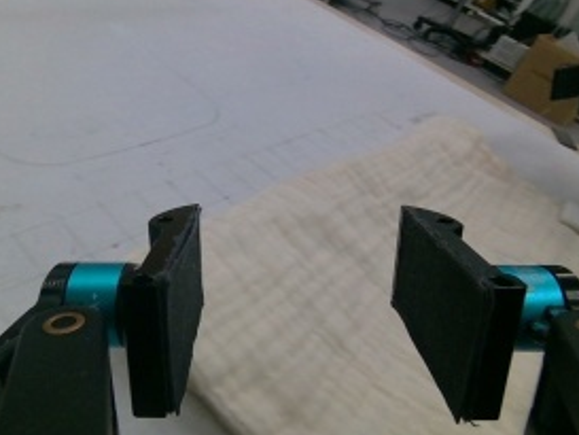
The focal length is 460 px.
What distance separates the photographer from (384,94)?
1.456 feet

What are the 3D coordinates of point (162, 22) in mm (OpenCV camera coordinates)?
(-112, -171, 393)

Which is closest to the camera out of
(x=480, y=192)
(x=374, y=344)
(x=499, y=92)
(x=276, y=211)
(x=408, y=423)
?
(x=408, y=423)

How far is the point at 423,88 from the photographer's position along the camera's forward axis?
503mm

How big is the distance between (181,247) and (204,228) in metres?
0.137

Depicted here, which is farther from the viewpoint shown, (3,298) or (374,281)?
(374,281)

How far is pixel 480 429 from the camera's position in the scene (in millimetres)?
186

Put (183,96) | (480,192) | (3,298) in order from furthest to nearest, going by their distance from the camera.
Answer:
(480,192), (183,96), (3,298)

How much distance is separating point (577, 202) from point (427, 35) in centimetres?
335.9

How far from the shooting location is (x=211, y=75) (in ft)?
1.134

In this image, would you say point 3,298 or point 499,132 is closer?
point 3,298

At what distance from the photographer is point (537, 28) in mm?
3222

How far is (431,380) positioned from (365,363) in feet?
0.098

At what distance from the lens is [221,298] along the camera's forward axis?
0.189 m

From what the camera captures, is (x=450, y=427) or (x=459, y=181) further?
(x=459, y=181)

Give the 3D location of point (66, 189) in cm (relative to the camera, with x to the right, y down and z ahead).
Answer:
(-10.3, -1.3, 20.3)

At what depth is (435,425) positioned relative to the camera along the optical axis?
0.180 meters

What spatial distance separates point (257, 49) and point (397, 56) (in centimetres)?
21.6

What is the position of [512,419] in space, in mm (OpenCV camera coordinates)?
(91, 83, 196)

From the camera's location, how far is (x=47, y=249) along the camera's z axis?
0.176 meters

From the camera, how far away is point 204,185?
0.242 m

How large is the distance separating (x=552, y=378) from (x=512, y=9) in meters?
4.316

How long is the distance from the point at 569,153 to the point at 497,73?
311.8 cm
